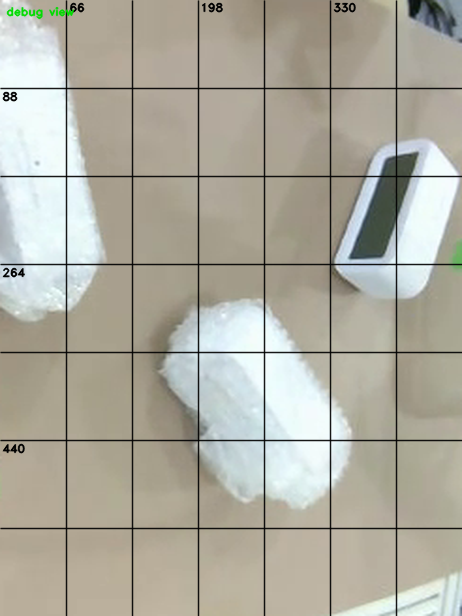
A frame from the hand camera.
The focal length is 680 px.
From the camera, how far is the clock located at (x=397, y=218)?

21.8 inches or so.

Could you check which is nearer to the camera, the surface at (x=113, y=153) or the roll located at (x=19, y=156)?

The roll located at (x=19, y=156) is in front.

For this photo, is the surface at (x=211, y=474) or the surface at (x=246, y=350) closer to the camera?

Looks like the surface at (x=246, y=350).

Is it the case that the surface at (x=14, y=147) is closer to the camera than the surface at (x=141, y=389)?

yes

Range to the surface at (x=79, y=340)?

The camera is 18.2 inches from the surface at (x=79, y=340).

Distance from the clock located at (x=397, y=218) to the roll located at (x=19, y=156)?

My estimate is 12.7 inches.

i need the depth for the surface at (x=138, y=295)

Somewhere near 19.2 inches.

